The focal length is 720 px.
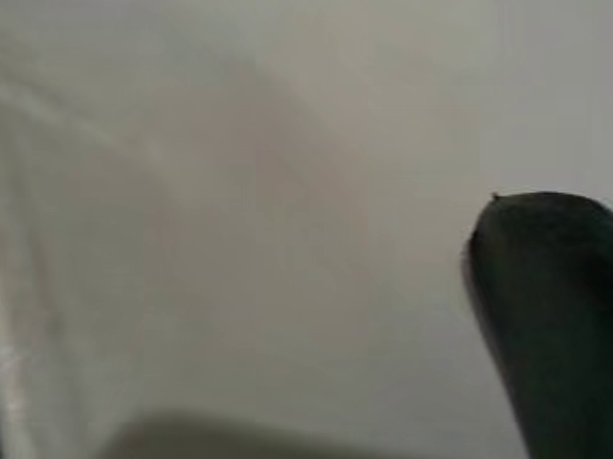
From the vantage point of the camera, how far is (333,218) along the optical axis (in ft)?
0.354

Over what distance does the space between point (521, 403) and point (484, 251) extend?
0.80 inches

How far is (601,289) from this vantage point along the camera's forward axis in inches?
2.92

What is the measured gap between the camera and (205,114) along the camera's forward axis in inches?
4.51

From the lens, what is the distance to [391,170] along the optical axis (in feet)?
0.378

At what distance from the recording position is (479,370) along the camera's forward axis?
3.49 inches

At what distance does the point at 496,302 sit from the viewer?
3.38 inches

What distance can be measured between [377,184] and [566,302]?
4.3 cm

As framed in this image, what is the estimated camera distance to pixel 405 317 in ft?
0.316

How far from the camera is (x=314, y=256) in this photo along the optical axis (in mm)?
103

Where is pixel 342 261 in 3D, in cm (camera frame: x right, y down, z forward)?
(0.5, 0.5, 10.3)

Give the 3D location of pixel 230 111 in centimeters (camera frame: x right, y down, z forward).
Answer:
(-1.3, -2.0, 11.7)

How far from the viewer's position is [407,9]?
0.454ft

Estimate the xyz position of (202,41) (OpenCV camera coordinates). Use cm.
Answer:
(-1.9, -3.4, 12.4)
